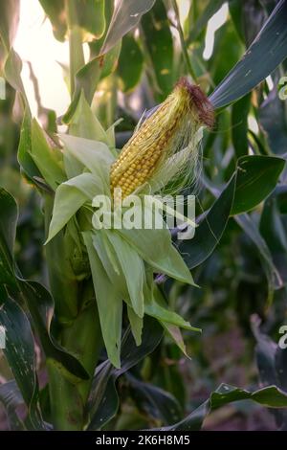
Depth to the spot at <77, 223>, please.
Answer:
Estimated at 1.198 metres.
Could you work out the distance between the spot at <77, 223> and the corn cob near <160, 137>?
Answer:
Just about 0.138 metres.
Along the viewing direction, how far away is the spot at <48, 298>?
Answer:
Roughly 1.255 metres from the viewpoint.
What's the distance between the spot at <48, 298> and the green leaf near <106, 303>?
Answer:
About 0.104 metres apart.
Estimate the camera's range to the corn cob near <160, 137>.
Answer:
I'd estimate 1.190 metres.
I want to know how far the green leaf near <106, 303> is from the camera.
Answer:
I'd say 1.182 metres.
